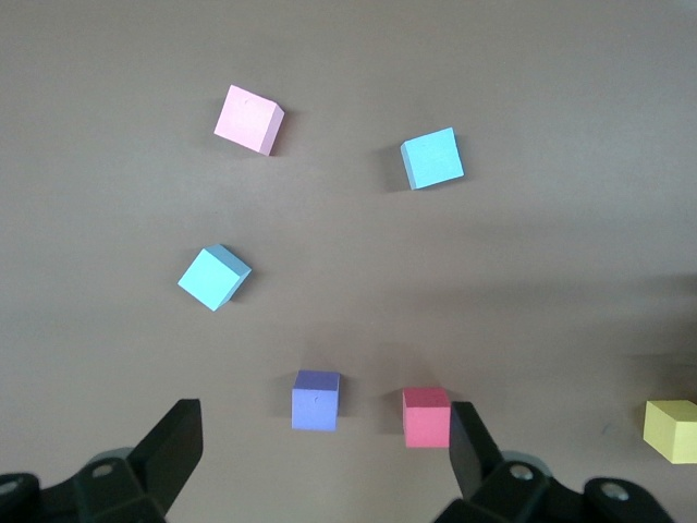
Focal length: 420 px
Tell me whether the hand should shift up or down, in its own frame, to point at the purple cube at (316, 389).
down

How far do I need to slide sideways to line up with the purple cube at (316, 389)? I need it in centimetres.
left: 3.8

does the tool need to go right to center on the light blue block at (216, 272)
No.

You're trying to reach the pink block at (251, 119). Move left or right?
left

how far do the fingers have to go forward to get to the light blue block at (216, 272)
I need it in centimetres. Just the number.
38.4

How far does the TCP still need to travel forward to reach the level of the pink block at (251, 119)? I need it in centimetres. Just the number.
37.0

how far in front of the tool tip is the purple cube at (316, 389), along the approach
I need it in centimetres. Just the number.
39.7

